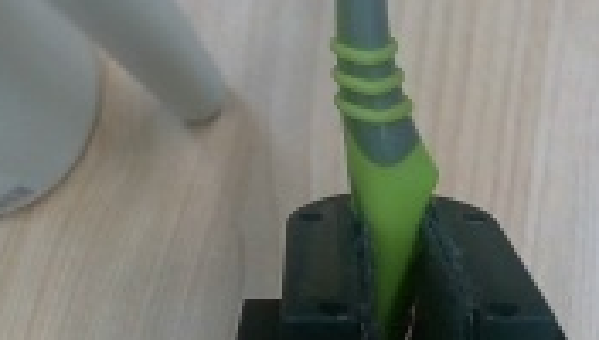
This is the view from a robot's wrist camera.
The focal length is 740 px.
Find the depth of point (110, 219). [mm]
217 millimetres.

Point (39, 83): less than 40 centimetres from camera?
Yes.

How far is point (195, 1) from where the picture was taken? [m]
Around 0.231 metres.

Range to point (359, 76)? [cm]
9.6 centimetres from the camera.

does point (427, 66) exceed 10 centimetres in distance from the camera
Yes.

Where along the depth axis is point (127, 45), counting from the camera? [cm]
I'd estimate 16.9 centimetres.

